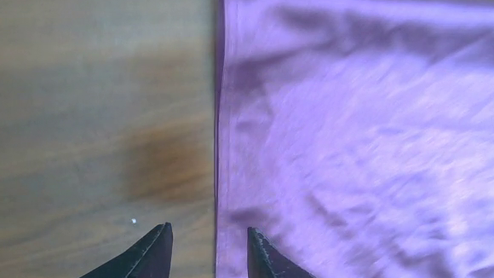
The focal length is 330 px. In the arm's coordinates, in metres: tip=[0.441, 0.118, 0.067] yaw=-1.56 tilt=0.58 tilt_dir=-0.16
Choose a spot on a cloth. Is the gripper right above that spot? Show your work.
Cloth: at (354, 132)
Spot straight below the gripper: (202, 194)
Offset right in the picture ≈ 0.093 m
Offset up in the picture ≈ 0.036 m
Picture right, in the arm's axes = (cos(yaw), sin(yaw)) = (cos(-1.56), sin(-1.56)) = (0.011, -1.000)
Picture up, in the arm's axes = (-sin(yaw), cos(yaw)) = (1.000, 0.011)
Move = offset right · picture right + offset up · picture up = 0.093 · (0.011, -1.000) + 0.036 · (1.000, 0.011) = (0.037, -0.093) m
Goal = tip + move = (0.441, 0.118) + (0.037, -0.093) = (0.478, 0.025) m
Distance to move = √(0.037² + (-0.093)²) = 0.100 m
Lined up (within 0.02 m)? 0.100 ≥ 0.02, so no
